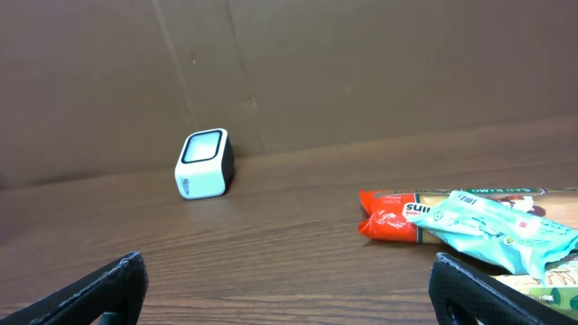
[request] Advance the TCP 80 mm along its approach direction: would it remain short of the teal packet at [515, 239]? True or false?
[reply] true
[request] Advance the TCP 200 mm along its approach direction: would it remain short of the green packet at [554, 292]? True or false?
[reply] false
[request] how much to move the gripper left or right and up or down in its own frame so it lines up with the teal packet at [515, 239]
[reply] 7.6 in to the right; 3.6 in down
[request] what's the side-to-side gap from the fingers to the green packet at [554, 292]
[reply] 7.4 in to the right
